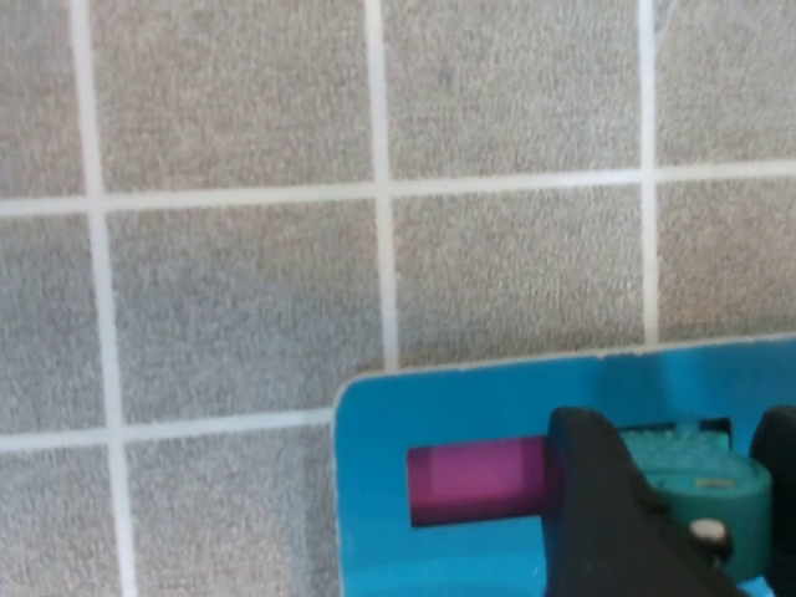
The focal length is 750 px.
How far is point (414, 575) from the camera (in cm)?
12.9
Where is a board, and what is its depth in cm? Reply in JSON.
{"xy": [374, 499], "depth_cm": 12.7}
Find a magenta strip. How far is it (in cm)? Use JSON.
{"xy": [479, 480], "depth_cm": 13.0}
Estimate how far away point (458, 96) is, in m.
0.13
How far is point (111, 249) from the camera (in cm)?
12.5
